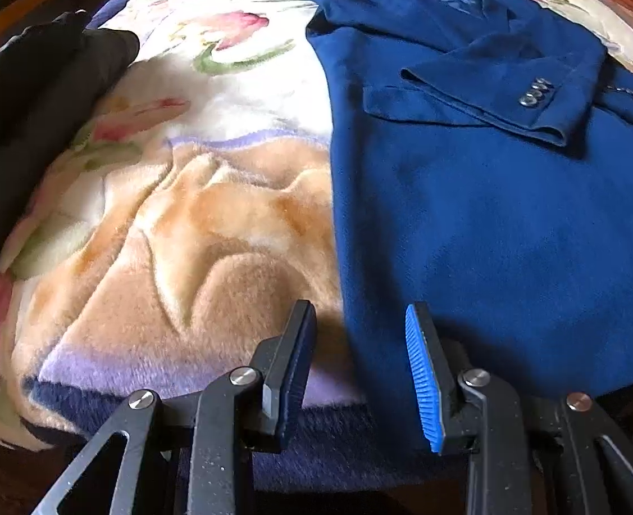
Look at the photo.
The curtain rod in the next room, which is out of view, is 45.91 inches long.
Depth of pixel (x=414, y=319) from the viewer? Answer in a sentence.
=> Judging by eye, pixel (x=414, y=319) is 103 millimetres from the camera.
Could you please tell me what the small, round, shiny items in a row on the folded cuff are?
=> Buttons
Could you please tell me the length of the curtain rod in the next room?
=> 45.91 inches
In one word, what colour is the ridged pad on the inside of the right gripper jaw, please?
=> Blue
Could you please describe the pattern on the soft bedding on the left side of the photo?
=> It has a floral pattern with pink flowers and green leaves on a pale background.
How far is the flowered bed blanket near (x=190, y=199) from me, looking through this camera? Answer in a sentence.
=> Seen from the camera, the flowered bed blanket near (x=190, y=199) lies at a depth of 149 millimetres.
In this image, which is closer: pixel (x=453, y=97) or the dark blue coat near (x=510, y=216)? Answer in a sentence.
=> Between pixel (x=453, y=97) and the dark blue coat near (x=510, y=216), the one closer to the camera is the dark blue coat near (x=510, y=216).
